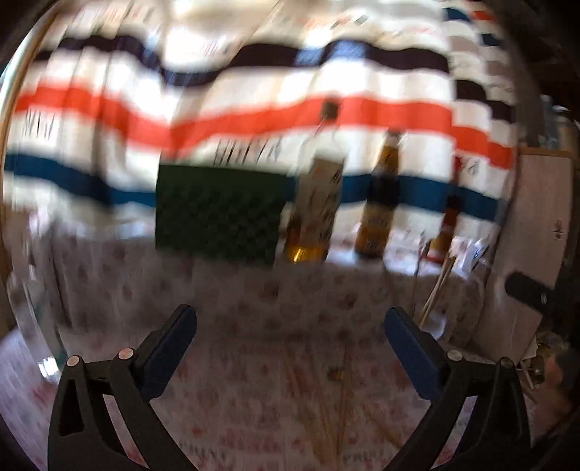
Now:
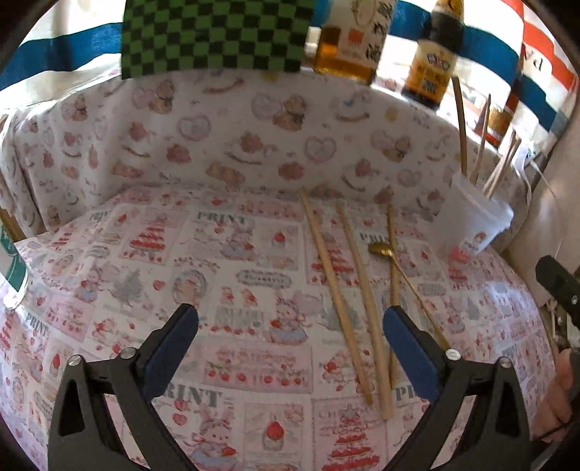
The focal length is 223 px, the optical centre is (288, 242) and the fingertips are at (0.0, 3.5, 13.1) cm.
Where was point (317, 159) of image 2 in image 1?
[289, 317]
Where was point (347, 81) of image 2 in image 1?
[306, 265]
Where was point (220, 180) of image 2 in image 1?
[224, 329]
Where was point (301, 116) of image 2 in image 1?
[276, 292]
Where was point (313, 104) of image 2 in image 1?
[283, 284]
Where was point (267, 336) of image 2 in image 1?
[256, 425]
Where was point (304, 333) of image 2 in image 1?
[280, 424]
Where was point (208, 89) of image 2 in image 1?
[216, 271]
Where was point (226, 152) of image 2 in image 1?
[228, 312]
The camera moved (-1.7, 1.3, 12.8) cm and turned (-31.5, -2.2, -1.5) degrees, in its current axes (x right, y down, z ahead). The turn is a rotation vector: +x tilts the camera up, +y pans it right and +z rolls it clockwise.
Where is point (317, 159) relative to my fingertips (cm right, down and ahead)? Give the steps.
Same point in image 1: (289, 317)
Lens distortion: too large to triangulate
Depth ~ 23.2 cm
Right of the camera ~ 3.1 cm
Down from the camera ~ -9.0 cm
Offset = (right, down, depth) - fingertips = (3.1, -9.0, 23.2) - (0.0, 3.5, 13.1) = (3.1, -12.5, 10.1) cm
Is that point where the fingertips would close? no
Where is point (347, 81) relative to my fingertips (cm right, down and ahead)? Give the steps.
Same point in image 1: (306, 265)
Lens distortion: too large to triangulate
Depth ~ 17.3 cm
Right of the camera ~ 5.8 cm
Down from the camera ~ -15.9 cm
Offset = (right, down, depth) - fingertips = (5.8, -15.9, 17.3) - (0.0, 3.5, 13.1) = (5.8, -19.4, 4.2) cm
Is that point where the fingertips would close? no
